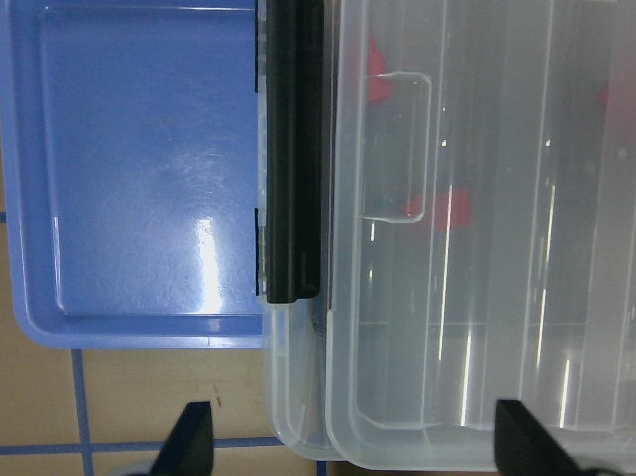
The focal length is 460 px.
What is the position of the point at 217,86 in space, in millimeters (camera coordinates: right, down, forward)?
(-91, -139, 421)

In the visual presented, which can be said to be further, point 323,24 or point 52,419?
point 52,419

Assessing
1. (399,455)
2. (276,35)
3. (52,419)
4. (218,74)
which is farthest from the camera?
(52,419)

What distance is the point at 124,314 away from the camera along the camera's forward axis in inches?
17.65

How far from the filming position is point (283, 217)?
0.264m

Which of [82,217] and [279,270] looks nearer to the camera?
[279,270]

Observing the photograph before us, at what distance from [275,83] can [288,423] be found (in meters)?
0.201

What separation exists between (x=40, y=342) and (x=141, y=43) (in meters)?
0.289

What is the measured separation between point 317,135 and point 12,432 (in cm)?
44.8

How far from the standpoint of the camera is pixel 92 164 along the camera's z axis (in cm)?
42.8

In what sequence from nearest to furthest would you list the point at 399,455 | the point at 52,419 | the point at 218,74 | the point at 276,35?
the point at 276,35 < the point at 399,455 < the point at 218,74 < the point at 52,419

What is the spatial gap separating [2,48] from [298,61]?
296 mm

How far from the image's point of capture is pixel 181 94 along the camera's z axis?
421 mm

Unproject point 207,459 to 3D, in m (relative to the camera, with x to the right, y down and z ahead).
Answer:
(-0.033, 0.067, 0.140)

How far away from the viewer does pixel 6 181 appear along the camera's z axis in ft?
1.329

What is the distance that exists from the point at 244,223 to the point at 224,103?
0.368ft

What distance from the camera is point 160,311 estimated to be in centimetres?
44.9

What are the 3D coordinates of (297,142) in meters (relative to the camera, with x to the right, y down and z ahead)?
(-0.012, -0.054, 0.261)

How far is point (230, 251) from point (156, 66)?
0.181m

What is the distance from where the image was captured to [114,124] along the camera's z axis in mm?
424

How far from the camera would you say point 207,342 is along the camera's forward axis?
0.432m

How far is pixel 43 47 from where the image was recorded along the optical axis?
41.2 centimetres
